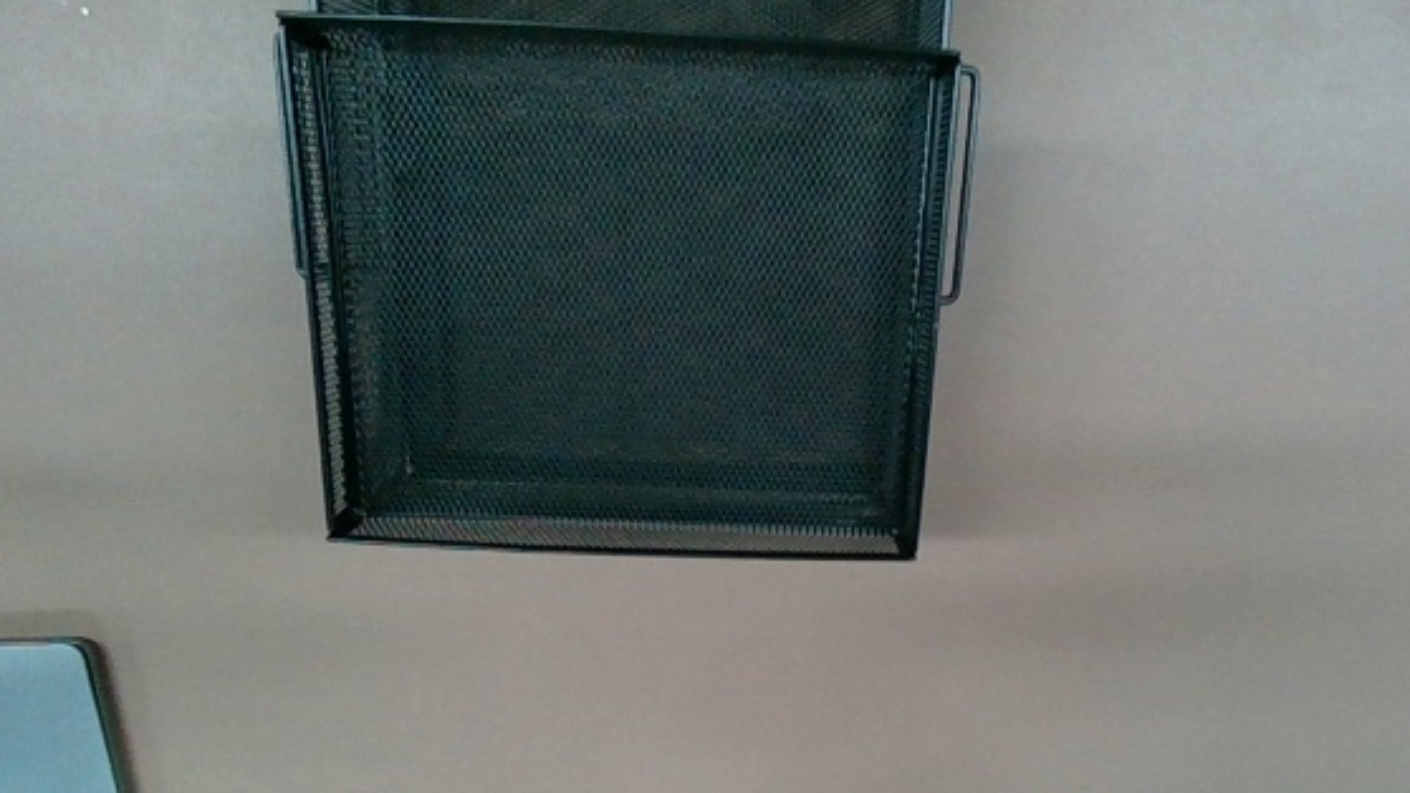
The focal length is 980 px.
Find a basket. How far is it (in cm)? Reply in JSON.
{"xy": [620, 271], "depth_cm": 44.0}
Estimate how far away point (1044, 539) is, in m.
0.576
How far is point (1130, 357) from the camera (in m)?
0.547
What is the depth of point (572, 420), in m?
0.519
